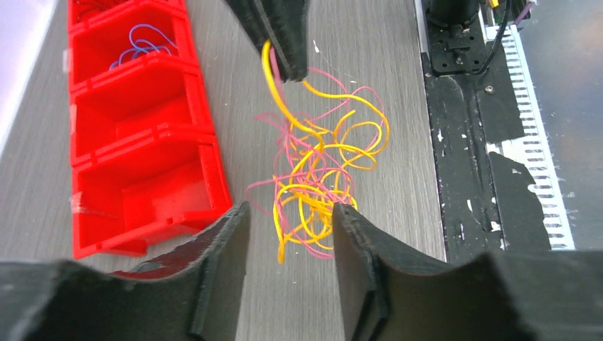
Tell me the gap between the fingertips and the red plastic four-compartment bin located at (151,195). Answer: That's about 36.3 cm.
